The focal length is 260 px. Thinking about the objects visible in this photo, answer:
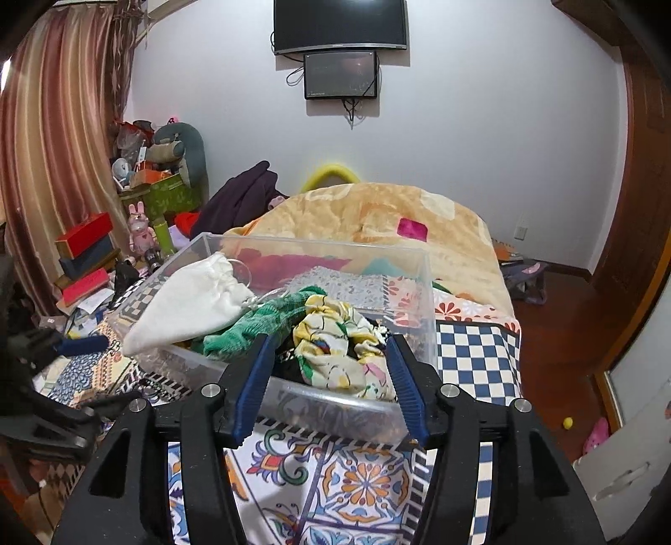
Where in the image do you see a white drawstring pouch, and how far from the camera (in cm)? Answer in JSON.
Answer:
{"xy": [189, 302], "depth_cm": 17.2}

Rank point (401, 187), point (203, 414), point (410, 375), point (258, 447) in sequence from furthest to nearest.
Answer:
point (401, 187), point (258, 447), point (410, 375), point (203, 414)

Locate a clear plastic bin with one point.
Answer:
[428,293]

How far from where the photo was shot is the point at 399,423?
0.421 ft

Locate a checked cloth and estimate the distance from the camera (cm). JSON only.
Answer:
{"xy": [474, 356], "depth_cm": 21.2}

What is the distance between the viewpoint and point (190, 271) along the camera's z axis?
19.3cm

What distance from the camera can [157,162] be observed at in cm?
138.0

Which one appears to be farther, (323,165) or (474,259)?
(323,165)

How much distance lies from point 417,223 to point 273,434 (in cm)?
65.0

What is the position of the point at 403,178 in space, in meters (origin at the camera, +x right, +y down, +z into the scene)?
(0.439, -0.583, 1.394)

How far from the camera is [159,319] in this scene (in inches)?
5.86

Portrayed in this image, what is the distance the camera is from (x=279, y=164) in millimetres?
1490

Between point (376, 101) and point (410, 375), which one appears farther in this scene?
point (376, 101)

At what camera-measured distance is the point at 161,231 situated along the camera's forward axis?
2.963 feet

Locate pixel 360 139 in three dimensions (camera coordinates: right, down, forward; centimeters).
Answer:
(18.6, -78.4, 131.6)

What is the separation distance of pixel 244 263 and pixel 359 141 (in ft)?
4.308

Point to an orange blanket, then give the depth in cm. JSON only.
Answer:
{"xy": [377, 217], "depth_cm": 70.0}

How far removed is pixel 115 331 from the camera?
0.545 feet

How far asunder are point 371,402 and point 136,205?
121.1cm

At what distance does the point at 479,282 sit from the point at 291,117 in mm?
1361

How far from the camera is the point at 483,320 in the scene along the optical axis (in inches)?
9.77
